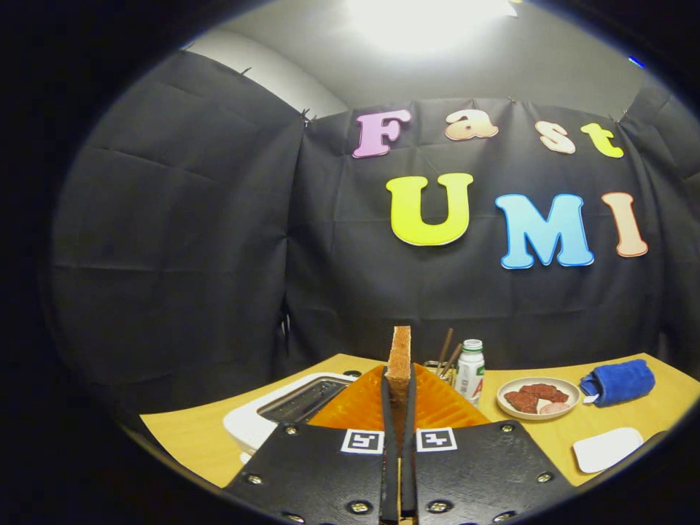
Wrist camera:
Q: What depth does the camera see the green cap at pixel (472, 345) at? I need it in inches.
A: 13.8 in
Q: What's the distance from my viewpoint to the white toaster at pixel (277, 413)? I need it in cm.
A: 21.9 cm
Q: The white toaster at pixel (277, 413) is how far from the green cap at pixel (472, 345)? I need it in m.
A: 0.341 m
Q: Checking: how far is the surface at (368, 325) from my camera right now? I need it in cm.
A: 79.4 cm
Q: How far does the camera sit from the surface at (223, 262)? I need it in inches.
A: 28.9 in
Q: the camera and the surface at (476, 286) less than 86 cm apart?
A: yes
